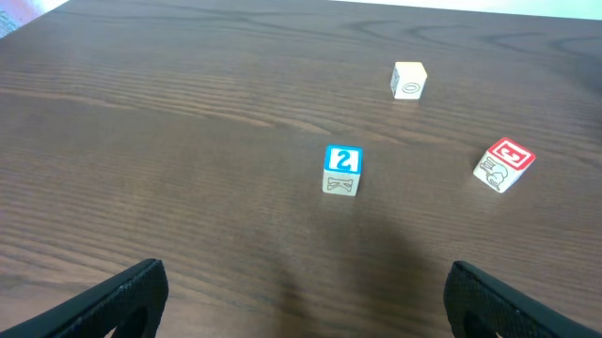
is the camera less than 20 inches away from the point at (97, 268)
Yes.
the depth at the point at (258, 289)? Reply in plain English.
The depth is 8.4 inches.
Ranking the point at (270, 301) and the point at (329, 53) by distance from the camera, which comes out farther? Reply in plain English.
I'd go with the point at (329, 53).
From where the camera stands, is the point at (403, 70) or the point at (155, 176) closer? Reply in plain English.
It looks like the point at (155, 176) is nearer.
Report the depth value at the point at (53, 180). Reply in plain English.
Somewhere near 10.8 inches.
